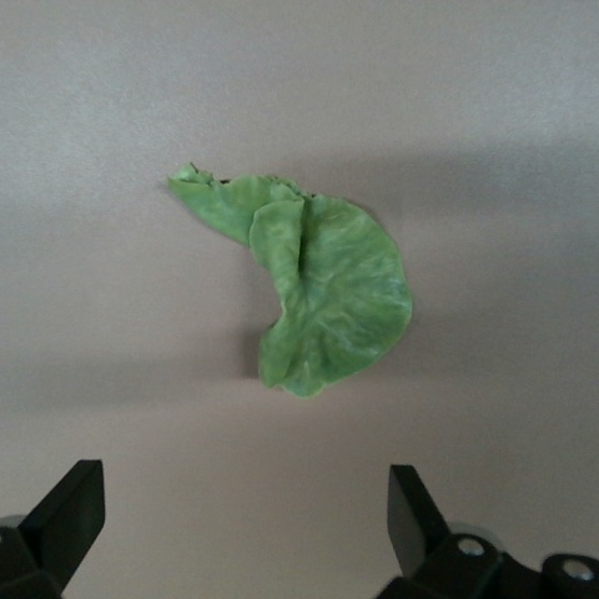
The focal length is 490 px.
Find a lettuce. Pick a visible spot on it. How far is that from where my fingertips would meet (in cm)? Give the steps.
Where the fingertips would meet: pixel (246, 487), depth ≈ 16.4 cm
Lettuce: pixel (318, 283), depth ≈ 25.7 cm
Ahead = object depth − fingertip depth = 25.7 − 16.4 = 9.3 cm
Right of the fingertips ≈ 3.2 cm
Down from the fingertips ≈ -7.3 cm
Straight-line distance = √(ahead² + right² + down²) = √(9.3² + 3.2² + (-7.3)²) = 12.2 cm
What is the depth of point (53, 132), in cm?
24.2
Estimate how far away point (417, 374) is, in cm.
28.2
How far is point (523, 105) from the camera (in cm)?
24.0
